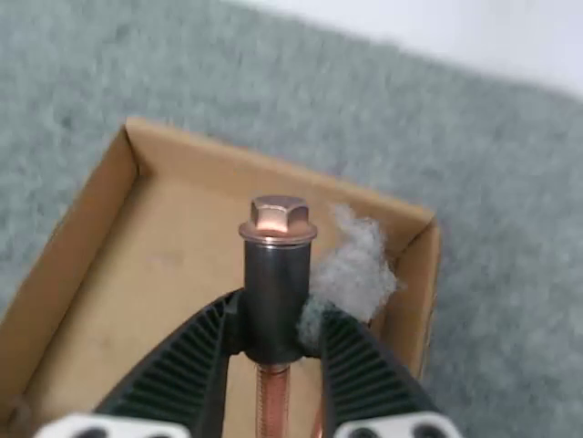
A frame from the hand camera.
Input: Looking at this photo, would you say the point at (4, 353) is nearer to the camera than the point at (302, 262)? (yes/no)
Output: no
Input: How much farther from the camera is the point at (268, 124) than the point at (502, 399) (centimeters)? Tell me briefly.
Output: Approximately 6.1 cm.
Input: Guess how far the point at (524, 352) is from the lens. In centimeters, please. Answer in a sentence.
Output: The depth is 25.0 cm.
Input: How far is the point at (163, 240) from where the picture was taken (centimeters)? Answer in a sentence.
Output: The point at (163, 240) sits about 24.4 cm away.
